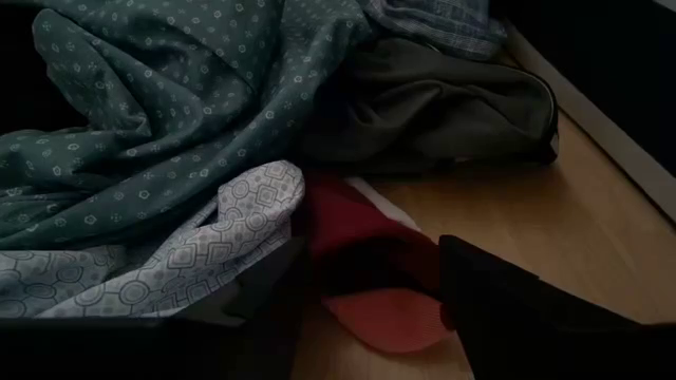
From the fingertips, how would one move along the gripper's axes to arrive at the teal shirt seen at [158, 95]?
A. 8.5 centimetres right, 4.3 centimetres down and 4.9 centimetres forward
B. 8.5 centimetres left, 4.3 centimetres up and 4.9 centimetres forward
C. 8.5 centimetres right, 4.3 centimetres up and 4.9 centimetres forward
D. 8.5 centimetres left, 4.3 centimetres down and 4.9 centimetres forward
B. 8.5 centimetres left, 4.3 centimetres up and 4.9 centimetres forward
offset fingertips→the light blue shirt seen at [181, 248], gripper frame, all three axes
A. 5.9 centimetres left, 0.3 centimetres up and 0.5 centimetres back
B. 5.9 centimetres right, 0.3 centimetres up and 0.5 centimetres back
A. 5.9 centimetres left, 0.3 centimetres up and 0.5 centimetres back
